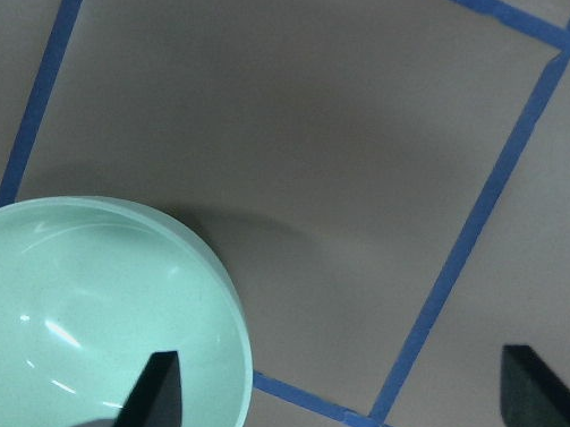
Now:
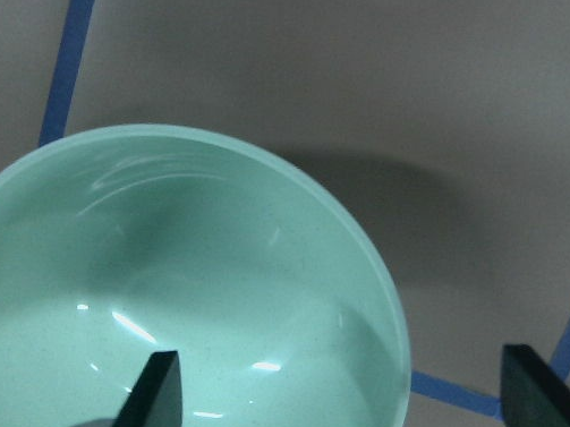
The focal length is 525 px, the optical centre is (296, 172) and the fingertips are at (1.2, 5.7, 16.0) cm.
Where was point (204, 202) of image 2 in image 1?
[126, 243]
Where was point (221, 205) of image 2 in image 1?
[139, 246]
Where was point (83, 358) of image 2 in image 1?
[22, 356]
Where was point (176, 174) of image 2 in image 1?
[106, 224]
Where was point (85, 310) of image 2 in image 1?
[26, 320]
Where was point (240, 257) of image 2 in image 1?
[152, 286]
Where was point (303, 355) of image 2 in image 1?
[193, 365]
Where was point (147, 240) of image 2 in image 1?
[79, 269]
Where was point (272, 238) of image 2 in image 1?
[175, 277]
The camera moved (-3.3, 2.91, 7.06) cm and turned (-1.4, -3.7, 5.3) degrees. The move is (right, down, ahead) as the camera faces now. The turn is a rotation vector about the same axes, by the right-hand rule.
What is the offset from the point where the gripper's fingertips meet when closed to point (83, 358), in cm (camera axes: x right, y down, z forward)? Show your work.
Match in image 1: (22, 356)
Lens distortion: small
With the camera's turn undone = (22, 356) rotated by (1.4, 3.7, -5.3) degrees = (83, 359)
Parallax in y = 359 - 358 = 1 px, too small to triangulate
Depth ≈ 20.4 cm
Right of the camera = (x - centre x) × depth / focal length = (83 - 296) × 20.4 / 525 = -8.3 cm
Down from the camera = (y - centre y) × depth / focal length = (358 - 172) × 20.4 / 525 = 7.2 cm
Offset = (right, down, depth) - fingertips = (-8.3, 7.2, 20.4) - (1.2, 5.7, 16.0) = (-9.5, 1.5, 4.4) cm
Between the fingers? no
